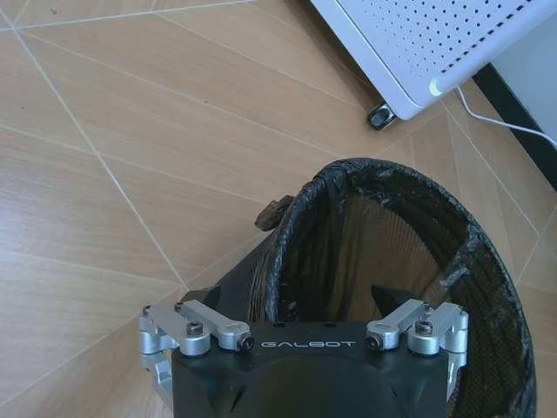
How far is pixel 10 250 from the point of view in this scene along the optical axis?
350 millimetres

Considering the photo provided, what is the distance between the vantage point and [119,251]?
0.397 meters

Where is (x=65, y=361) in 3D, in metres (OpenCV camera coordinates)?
(-0.215, 0.148, 0.339)

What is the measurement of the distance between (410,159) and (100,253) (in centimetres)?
61.0

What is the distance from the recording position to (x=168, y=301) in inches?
15.79

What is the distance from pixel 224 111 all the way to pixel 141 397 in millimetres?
403

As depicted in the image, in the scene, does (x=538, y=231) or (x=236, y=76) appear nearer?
(x=236, y=76)

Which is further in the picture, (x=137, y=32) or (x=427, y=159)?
(x=427, y=159)

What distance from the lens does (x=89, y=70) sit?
18.05 inches

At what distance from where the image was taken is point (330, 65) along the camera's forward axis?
2.337 feet

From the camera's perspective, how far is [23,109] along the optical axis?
40.3 cm

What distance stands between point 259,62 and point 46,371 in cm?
55.0

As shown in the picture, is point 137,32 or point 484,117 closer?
point 137,32

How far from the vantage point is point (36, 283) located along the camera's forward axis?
35.0 centimetres

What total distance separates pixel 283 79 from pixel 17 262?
19.47 inches

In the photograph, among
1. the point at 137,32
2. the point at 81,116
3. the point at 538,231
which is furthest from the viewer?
the point at 538,231

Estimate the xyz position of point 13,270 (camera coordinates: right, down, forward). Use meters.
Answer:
(-0.273, 0.058, 0.345)

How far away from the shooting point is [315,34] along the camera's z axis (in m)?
0.727

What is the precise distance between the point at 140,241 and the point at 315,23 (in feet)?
1.986

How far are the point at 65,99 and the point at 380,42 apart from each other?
0.515m

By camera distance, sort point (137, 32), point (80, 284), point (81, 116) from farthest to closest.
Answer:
point (137, 32), point (81, 116), point (80, 284)

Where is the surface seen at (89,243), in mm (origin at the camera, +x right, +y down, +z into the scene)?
(-218, 34, 386)

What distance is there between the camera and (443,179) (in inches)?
29.90
